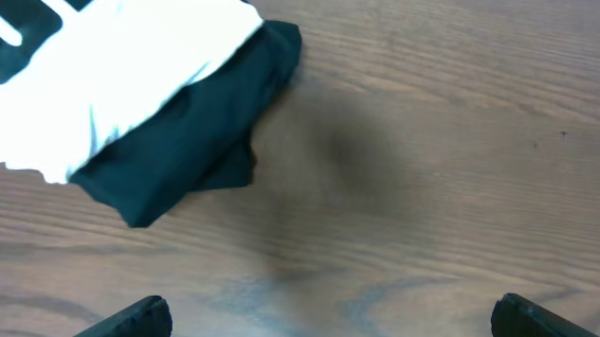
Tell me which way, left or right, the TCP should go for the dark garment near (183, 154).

Left.

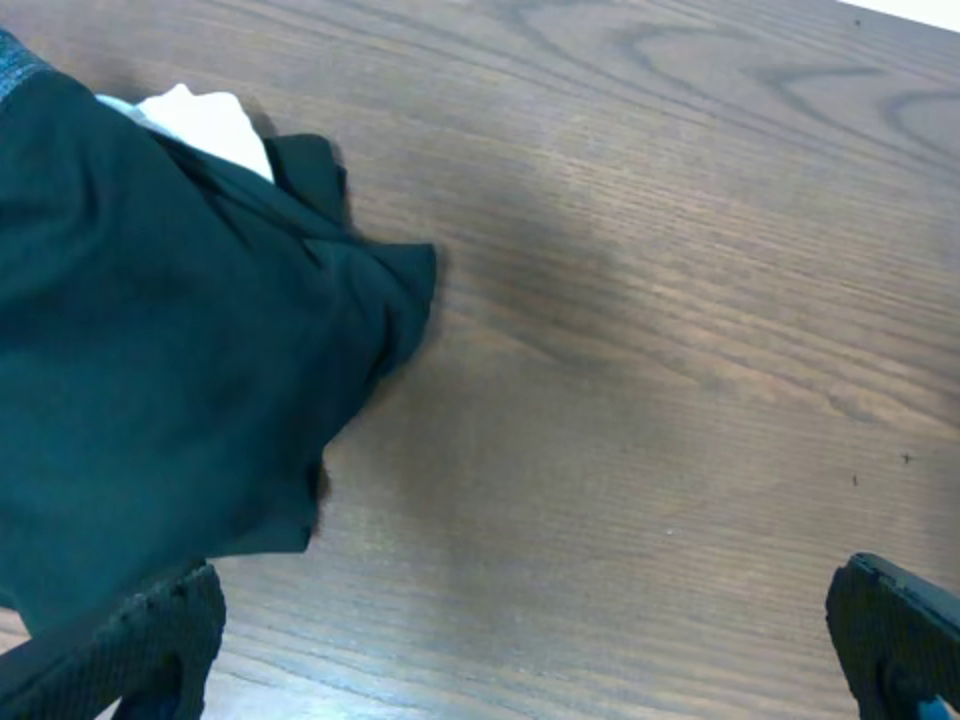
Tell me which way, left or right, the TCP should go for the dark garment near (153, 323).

Left.

